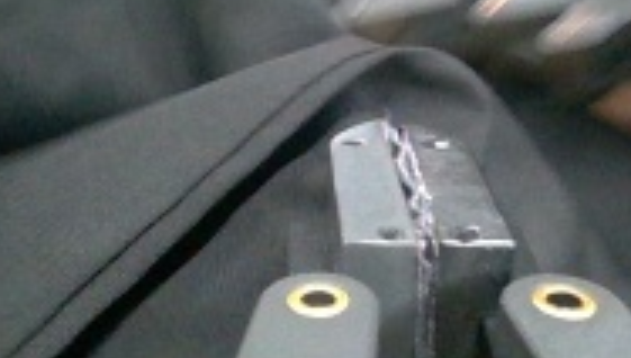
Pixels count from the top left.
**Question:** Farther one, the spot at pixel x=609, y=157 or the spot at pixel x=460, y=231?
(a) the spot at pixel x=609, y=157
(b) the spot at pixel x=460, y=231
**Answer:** (a) the spot at pixel x=609, y=157

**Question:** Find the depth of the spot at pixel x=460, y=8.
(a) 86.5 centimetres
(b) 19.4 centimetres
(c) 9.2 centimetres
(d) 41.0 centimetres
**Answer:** (b) 19.4 centimetres

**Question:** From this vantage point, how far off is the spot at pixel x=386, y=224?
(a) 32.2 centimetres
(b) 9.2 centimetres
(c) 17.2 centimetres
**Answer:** (b) 9.2 centimetres

